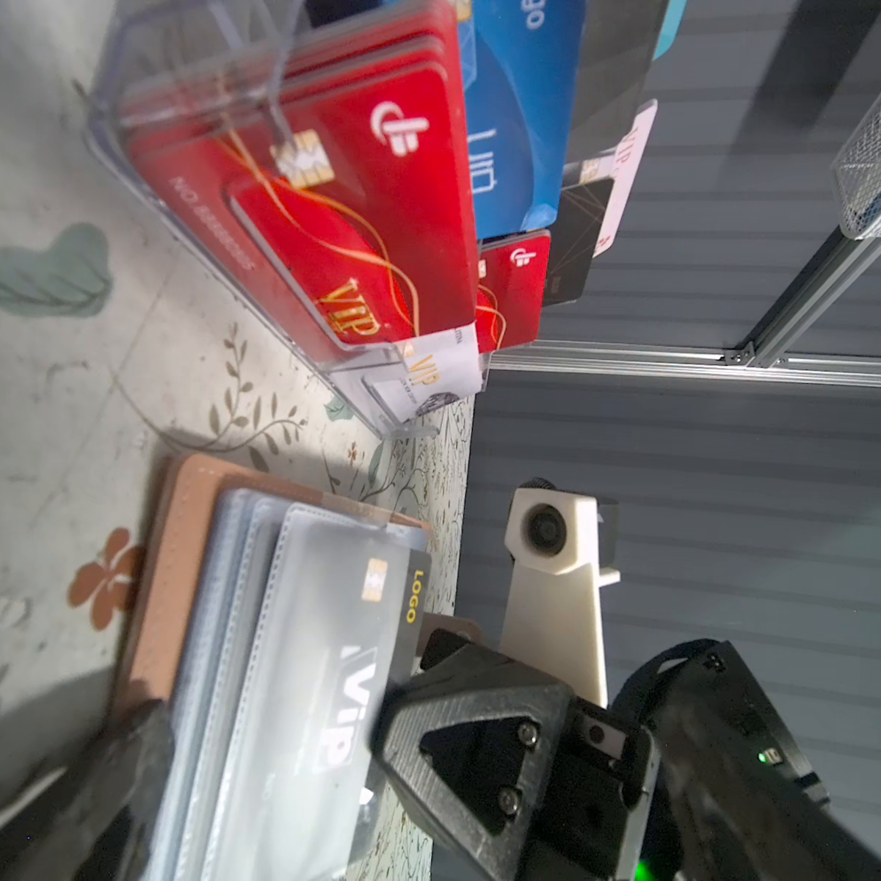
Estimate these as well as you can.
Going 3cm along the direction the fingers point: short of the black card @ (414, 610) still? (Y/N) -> Y
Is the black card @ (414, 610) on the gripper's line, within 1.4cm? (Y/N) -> N
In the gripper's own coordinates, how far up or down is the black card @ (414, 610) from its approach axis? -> down: 3.2cm
